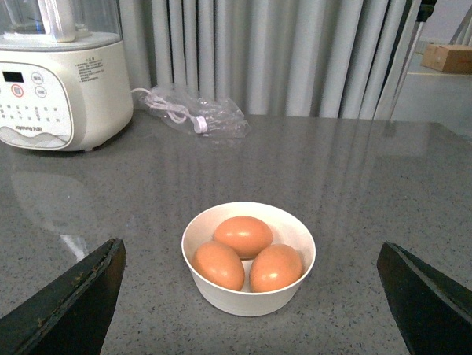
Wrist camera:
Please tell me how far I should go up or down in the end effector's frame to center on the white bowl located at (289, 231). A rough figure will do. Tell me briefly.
It's 0.13 m down in the gripper's frame.
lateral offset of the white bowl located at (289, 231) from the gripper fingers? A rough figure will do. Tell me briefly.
Roughly 0.06 m right for the white bowl located at (289, 231).
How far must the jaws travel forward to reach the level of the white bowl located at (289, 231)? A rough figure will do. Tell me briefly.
Around 0.17 m to go.
